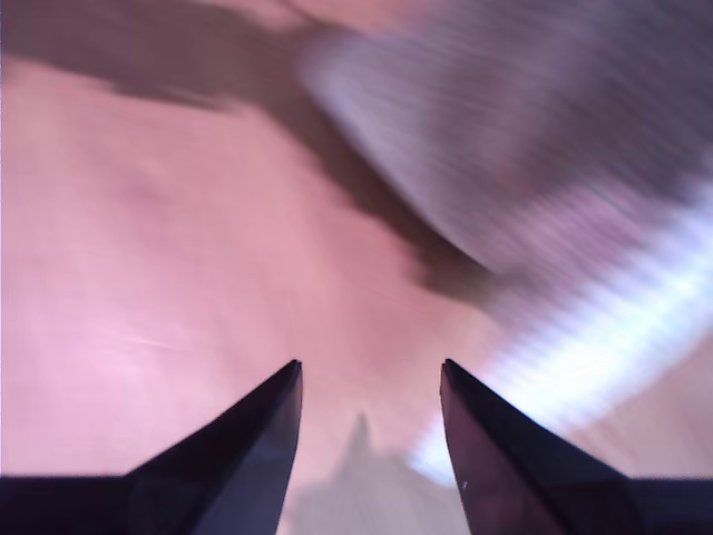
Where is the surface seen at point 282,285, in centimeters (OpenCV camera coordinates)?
(-4.1, 0.8, 25.1)

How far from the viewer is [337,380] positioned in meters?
0.243

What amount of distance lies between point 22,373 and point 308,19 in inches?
9.50

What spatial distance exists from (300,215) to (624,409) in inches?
7.87

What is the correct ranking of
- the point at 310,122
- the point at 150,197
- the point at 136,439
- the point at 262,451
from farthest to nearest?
the point at 310,122 → the point at 150,197 → the point at 136,439 → the point at 262,451

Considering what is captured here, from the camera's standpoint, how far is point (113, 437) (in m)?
0.220

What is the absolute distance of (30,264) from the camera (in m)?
0.235

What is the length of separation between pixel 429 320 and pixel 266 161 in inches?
4.79

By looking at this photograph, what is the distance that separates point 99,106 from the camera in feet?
0.867

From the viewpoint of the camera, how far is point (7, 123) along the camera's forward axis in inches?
9.97

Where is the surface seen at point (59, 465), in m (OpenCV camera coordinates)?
(-0.129, 0.082, 0.214)

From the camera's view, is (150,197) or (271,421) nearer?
(271,421)

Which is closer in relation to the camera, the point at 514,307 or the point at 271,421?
the point at 271,421

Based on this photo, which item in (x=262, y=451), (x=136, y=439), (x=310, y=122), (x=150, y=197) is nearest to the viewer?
(x=262, y=451)

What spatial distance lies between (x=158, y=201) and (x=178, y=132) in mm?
41

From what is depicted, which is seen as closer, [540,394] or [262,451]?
[262,451]

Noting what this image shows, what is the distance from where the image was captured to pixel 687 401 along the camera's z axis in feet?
0.907

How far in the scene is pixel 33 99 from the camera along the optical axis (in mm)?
259

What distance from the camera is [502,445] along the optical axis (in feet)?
0.290

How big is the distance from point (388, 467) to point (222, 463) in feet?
0.564

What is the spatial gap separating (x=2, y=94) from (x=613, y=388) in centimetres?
35.3

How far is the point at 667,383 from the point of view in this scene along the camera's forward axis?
27.7cm

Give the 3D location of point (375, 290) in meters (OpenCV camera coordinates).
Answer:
(0.006, 0.010, 0.260)
